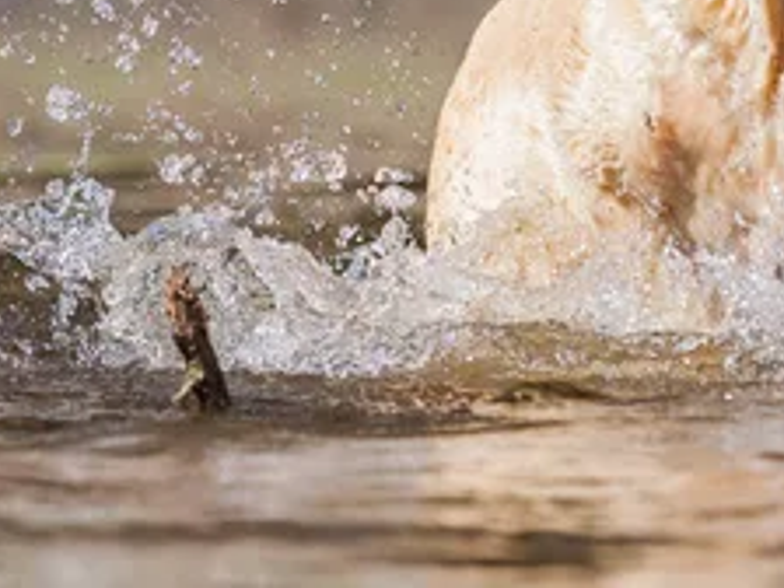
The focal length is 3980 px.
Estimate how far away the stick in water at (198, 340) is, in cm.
773.4
